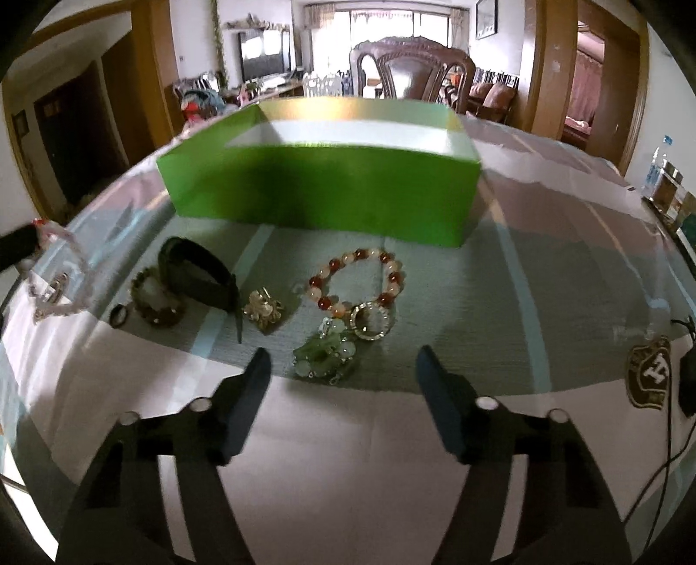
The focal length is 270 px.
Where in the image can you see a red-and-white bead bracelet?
(359, 280)

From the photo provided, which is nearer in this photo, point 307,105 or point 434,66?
point 307,105

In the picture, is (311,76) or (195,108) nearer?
(195,108)

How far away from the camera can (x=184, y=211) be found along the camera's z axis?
0.756ft

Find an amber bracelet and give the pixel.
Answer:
(157, 300)

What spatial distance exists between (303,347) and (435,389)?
0.078 m

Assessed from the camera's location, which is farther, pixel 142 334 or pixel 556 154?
pixel 556 154

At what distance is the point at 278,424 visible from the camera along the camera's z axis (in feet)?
0.379

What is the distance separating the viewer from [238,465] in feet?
0.327

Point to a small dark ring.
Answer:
(118, 314)

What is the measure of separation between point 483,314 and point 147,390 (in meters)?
0.216

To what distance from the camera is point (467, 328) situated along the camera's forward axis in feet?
0.486

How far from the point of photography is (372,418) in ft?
0.384

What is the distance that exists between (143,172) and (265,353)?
0.495 metres

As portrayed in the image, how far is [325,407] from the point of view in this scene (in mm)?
122

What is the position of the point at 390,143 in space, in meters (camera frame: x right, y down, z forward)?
(0.060, -0.183, 0.314)

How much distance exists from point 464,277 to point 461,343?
0.173ft

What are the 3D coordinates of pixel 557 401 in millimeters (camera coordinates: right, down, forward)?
(125, 70, 108)

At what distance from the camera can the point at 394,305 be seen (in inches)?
6.33

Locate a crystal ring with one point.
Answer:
(371, 322)

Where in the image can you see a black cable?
(669, 435)

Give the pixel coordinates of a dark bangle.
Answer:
[198, 272]

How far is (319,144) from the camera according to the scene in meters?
0.155
